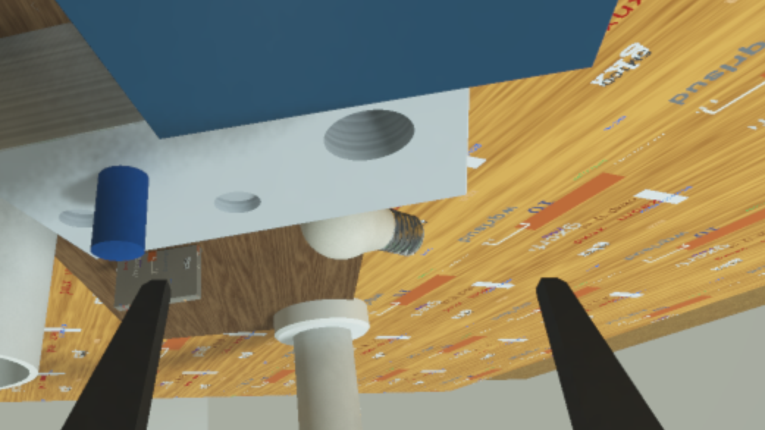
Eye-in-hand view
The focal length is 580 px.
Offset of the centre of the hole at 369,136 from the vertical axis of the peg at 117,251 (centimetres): 8.9
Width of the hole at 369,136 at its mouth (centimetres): 3.2
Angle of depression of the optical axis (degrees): 25
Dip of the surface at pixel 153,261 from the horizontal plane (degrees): 90
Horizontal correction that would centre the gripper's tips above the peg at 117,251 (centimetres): 10.0
